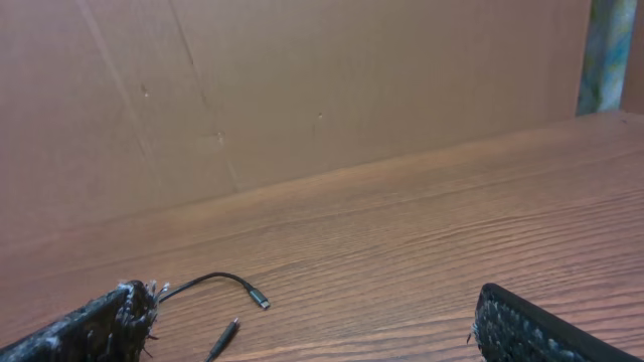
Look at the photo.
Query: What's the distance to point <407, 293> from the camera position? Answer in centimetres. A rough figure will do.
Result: about 33 cm
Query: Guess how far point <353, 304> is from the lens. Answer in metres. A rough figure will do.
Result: about 0.33 m
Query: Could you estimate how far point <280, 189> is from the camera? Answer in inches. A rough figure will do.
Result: about 24 in
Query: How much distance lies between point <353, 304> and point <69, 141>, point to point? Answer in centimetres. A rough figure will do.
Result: about 60 cm
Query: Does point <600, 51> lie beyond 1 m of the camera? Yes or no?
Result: no
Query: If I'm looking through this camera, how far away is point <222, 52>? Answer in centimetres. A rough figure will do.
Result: about 55 cm
